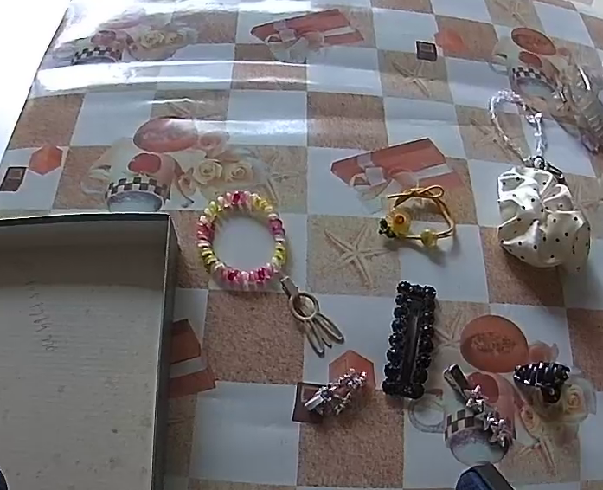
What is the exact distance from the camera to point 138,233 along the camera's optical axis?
358 mm

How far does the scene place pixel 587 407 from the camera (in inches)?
13.07

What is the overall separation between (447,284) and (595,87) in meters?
0.314

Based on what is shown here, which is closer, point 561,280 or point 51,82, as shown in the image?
point 561,280

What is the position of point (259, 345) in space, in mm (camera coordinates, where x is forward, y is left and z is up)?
(342, 27, -65)

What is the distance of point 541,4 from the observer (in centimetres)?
54.3

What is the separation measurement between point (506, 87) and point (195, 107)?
293 mm

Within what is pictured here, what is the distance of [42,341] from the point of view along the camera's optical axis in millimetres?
327

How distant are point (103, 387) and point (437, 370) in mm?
220

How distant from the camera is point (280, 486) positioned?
0.979ft

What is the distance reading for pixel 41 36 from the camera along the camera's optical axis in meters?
1.342

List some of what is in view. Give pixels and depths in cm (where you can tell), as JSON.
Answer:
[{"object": "empty grey box", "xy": [14, 413], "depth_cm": 30.1}, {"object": "pastel bead bracelet", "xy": [242, 238]}, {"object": "black beaded clip", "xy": [411, 337], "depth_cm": 34.4}]

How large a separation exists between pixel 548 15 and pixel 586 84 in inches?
5.22

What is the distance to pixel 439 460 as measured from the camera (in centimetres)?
31.1

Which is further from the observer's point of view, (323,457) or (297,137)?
(297,137)

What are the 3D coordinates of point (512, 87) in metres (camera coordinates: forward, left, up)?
(0.479, -0.208, 0.156)

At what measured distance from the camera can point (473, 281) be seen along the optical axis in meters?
0.374

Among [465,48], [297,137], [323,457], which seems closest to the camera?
[323,457]
